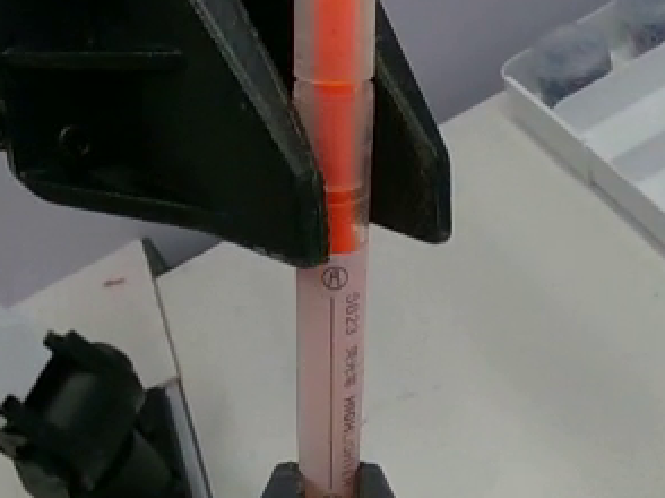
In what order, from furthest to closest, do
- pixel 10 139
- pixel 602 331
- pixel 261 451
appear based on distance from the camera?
pixel 261 451
pixel 602 331
pixel 10 139

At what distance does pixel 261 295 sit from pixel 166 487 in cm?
19.6

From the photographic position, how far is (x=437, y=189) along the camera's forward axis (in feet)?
0.478

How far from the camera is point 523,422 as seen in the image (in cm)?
54.4

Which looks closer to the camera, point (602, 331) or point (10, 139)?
point (10, 139)

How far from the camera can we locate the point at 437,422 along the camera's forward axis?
1.865 feet

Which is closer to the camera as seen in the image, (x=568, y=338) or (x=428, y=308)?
(x=568, y=338)

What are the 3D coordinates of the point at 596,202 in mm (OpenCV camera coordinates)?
(193, -33, 656)

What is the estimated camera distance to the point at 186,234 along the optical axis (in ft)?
2.720

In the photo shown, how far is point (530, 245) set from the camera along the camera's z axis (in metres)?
0.649

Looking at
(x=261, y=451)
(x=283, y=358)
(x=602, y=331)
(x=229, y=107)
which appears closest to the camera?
(x=229, y=107)

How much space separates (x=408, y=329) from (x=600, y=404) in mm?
155

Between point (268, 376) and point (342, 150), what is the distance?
1.837 feet

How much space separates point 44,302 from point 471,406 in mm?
433

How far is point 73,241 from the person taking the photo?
0.808 meters

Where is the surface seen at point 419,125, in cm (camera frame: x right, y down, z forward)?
(1.4, -1.9, 14.3)

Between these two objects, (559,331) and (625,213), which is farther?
(625,213)

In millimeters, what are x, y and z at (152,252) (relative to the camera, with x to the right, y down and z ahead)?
(-165, 4, 824)

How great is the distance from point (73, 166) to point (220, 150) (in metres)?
0.043

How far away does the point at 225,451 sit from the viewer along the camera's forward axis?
0.619m

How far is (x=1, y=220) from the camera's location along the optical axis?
2.546ft

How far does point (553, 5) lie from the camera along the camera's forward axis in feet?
2.684

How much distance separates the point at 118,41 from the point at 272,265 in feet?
1.964
